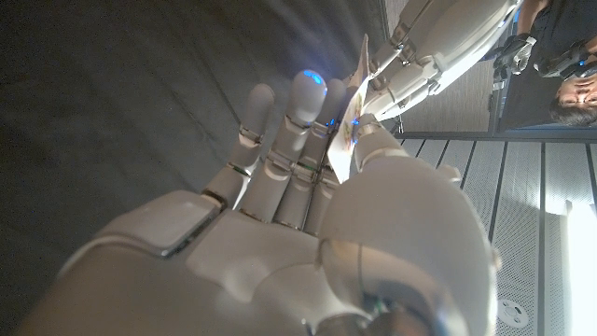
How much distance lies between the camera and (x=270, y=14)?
0.54m

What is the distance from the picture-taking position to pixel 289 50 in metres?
0.59

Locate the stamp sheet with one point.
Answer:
[354,119]

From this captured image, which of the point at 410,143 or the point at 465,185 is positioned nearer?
the point at 465,185

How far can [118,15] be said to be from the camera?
1.115 ft

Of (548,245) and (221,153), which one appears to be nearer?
(221,153)

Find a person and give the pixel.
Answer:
(558, 53)

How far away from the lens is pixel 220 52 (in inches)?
18.06

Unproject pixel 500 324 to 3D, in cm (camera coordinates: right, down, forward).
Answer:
(102.2, 70.9, 106.8)

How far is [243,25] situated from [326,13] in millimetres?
340

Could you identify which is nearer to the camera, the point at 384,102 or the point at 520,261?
the point at 384,102

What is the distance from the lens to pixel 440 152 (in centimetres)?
220.4

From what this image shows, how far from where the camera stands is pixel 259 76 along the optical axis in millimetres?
533

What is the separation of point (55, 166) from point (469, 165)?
8.316 feet

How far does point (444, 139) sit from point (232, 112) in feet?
8.42

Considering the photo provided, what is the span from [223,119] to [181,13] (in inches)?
7.63

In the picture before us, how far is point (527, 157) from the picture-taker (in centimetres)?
179.4

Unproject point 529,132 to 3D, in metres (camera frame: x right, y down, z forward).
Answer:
(2.105, -0.371, 1.920)

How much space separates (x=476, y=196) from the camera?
1656 millimetres
